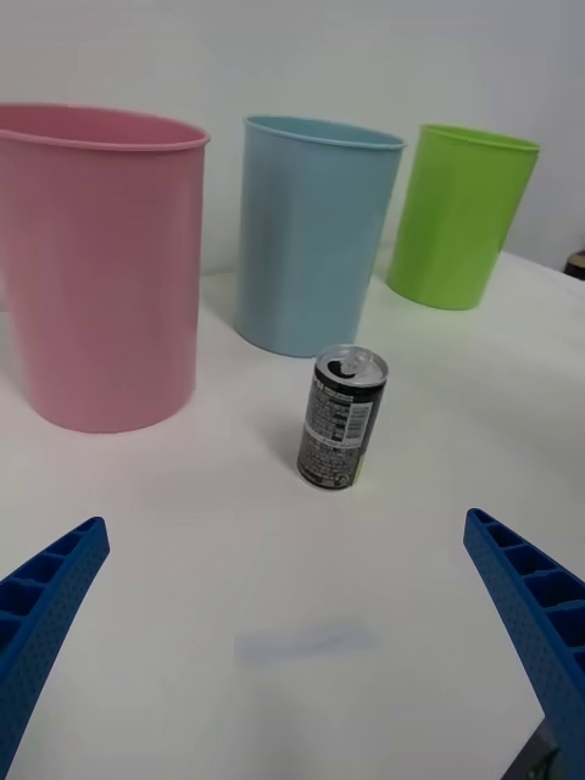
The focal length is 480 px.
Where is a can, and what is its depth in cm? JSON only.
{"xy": [346, 391], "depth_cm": 32.4}
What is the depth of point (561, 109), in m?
1.024
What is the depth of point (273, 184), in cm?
44.5
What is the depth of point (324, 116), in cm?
68.7
